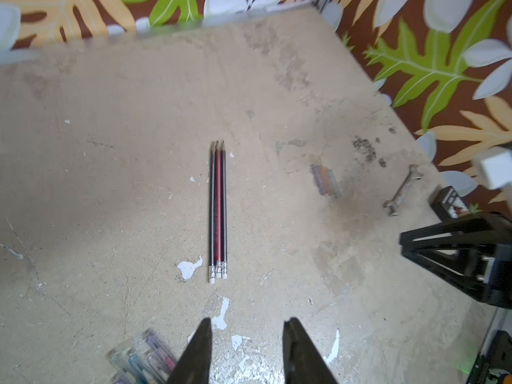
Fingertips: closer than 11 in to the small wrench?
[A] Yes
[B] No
[B] No
